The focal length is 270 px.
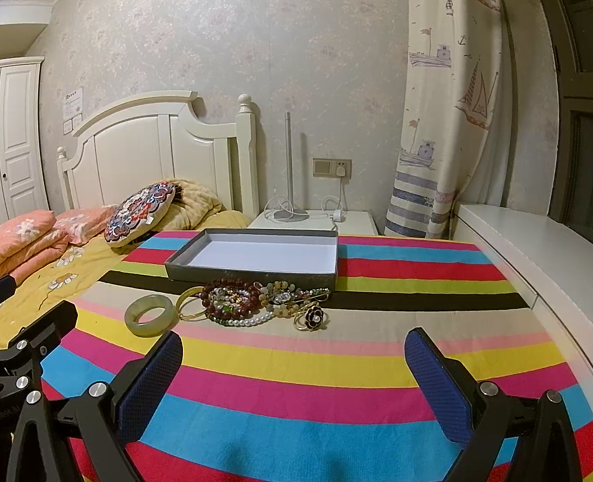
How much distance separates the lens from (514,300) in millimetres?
331

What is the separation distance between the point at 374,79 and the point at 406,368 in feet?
3.80

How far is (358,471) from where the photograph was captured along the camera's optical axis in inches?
5.88

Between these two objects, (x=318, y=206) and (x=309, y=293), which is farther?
(x=318, y=206)

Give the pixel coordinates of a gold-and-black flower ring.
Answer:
(314,317)

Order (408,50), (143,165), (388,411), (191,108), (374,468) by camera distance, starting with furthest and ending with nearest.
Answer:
(143,165) → (191,108) → (408,50) → (388,411) → (374,468)

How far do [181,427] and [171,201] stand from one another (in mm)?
1002

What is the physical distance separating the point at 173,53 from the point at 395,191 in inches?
51.05

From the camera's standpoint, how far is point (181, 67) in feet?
3.52

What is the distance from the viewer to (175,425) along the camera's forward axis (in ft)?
0.62

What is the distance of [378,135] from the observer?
1.09 metres

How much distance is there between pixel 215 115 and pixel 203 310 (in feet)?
3.63

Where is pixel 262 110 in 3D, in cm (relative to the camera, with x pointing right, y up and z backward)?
(-15.3, 60.2, -112.4)

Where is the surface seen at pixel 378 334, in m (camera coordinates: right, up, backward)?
(0.101, -0.113, -0.303)

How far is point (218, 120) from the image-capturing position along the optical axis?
3.837ft

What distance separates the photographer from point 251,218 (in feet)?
4.16

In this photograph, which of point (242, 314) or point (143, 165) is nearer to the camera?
point (242, 314)

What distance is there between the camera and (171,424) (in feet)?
0.62
